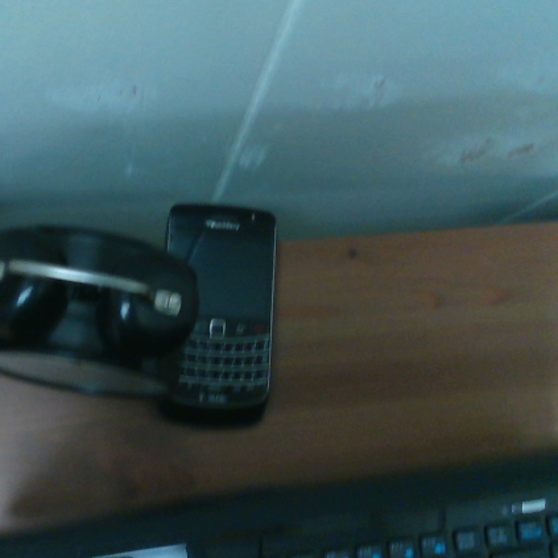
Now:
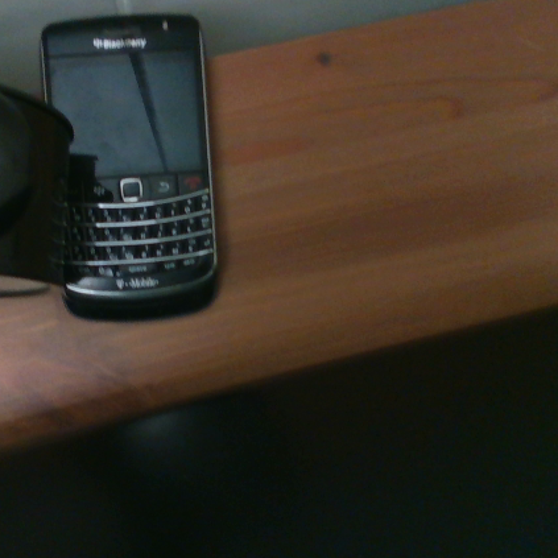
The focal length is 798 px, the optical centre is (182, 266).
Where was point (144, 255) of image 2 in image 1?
[220, 378]
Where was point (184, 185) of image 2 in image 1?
[253, 330]
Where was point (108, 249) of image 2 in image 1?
[196, 371]
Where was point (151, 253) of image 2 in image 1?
[225, 378]
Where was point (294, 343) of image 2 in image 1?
[318, 455]
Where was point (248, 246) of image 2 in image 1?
[291, 379]
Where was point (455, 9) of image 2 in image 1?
[443, 234]
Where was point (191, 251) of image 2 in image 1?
[252, 380]
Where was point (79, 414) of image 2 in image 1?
[157, 492]
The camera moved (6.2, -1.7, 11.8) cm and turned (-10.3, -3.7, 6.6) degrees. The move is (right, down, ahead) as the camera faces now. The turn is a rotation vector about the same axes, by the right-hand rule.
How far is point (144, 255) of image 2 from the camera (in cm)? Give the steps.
In image 1: (220, 378)
Lens distortion: small
Without the rotation = (220, 378) rotated by (10.3, 3.7, -6.6) degrees = (276, 226)
Disparity in x = 276 − 144 = 132 px
Pixels from centre = 276 − 182 = 94 px
Depth = (focal length × move right − pixels from centre × move ahead) ÷ disparity = (798 × 6.2 − 94 × 11.8) ÷ 132 = (4947.6 − 1109.2) ÷ 132 = 3838.4 ÷ 132 = 29.1 cm
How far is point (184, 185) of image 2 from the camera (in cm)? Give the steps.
In image 1: (253, 330)
Lens distortion: small
Without the rotation = (253, 330) rotated by (10.3, 3.7, -6.6) degrees = (304, 175)
Disparity in x = 304 − 184 = 120 px
Pixels from centre = 304 − 182 = 122 px
Depth = (focal length × move right − pixels from centre × move ahead) ÷ disparity = (798 × 6.2 − 122 × 11.8) ÷ 120 = (4947.6 − 1439.6) ÷ 120 = 3508 ÷ 120 = 29.2 cm
